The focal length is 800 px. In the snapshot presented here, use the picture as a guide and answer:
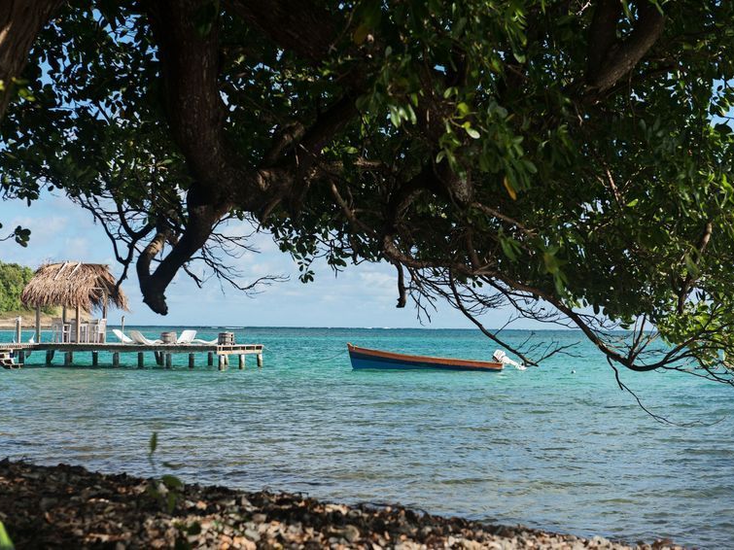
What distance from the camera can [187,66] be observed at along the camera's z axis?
15.6 feet

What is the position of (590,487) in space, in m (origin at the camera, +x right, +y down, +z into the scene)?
(3.38, 3.21, 12.23)

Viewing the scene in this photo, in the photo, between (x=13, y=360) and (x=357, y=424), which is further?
(x=13, y=360)

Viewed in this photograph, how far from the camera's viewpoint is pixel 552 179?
5732 millimetres

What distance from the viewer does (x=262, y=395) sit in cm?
2732

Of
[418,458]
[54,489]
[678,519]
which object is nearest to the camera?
[54,489]

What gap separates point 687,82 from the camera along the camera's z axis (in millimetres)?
5225

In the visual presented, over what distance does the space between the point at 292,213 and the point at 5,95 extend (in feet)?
10.4

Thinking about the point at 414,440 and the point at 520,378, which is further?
the point at 520,378

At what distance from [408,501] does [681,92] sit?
6739 millimetres

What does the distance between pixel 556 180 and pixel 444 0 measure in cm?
248

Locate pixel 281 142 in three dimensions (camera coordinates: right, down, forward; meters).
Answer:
(-0.66, -1.03, 6.21)

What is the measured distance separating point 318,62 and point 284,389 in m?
26.6

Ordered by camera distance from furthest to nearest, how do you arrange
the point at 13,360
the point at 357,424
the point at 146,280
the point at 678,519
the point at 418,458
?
the point at 13,360 → the point at 357,424 → the point at 418,458 → the point at 678,519 → the point at 146,280

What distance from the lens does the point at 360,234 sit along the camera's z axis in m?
7.86

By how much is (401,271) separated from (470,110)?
3.58 m

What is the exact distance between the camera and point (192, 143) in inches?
207

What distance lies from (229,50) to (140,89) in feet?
4.31

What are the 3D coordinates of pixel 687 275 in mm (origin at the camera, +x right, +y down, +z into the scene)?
(2321, 3, 5867)

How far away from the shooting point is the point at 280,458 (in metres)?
13.6

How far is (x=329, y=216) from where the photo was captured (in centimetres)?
762

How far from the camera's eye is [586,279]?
22.0ft

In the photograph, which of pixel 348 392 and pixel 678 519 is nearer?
pixel 678 519
